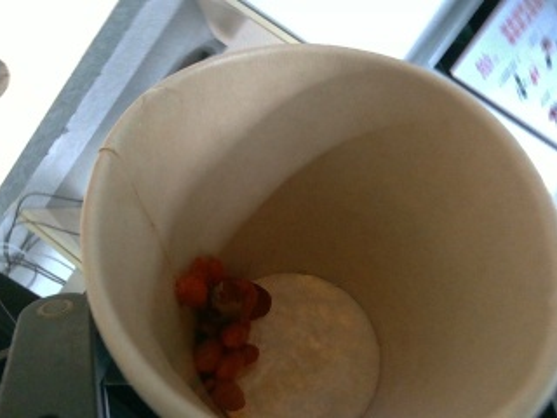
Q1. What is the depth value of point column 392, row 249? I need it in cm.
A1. 12.4 centimetres

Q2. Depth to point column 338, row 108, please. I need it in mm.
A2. 103 millimetres

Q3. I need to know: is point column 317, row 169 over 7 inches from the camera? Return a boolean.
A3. false

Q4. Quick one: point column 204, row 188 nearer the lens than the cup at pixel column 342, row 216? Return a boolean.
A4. true

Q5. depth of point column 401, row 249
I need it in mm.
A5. 118 millimetres

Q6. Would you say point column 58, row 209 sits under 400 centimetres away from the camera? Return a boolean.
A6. true

